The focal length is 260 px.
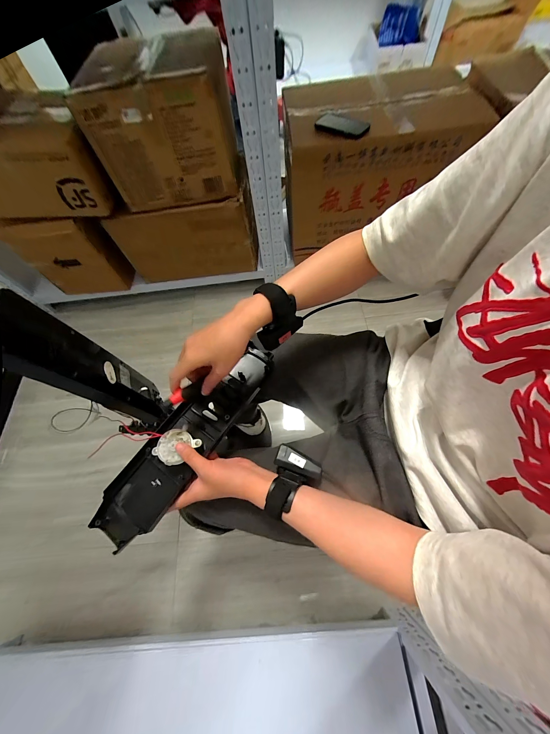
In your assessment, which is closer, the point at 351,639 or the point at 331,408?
the point at 331,408

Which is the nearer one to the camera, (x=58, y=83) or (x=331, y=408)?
(x=331, y=408)

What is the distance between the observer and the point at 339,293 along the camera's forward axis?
0.383 m

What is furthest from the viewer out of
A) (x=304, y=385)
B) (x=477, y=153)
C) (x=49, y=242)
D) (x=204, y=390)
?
(x=49, y=242)

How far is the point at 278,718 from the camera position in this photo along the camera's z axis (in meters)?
0.611

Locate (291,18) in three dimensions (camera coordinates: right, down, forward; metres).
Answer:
(0.068, -1.406, 1.053)

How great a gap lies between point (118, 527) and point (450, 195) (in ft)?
1.907

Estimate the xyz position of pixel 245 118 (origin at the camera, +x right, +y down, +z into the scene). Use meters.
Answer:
(-0.078, -0.657, 0.691)

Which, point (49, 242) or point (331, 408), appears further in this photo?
point (49, 242)

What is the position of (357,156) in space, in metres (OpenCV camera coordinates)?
(0.245, -0.620, 0.769)

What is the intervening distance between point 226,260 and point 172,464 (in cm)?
89.6

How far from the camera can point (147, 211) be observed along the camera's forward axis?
0.900 metres

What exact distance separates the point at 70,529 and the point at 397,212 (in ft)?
4.313

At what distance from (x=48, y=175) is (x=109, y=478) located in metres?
0.978

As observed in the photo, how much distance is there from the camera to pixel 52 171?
2.421 feet

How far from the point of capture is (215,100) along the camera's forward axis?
2.150 ft

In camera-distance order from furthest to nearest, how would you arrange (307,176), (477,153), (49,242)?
1. (49,242)
2. (307,176)
3. (477,153)

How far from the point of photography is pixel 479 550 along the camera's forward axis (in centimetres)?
23.5

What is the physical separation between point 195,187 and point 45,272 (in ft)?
2.443

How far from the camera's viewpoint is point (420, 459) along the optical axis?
343 mm

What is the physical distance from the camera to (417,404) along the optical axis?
38.8cm

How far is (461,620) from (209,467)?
0.986 ft

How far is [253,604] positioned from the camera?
77.5 centimetres
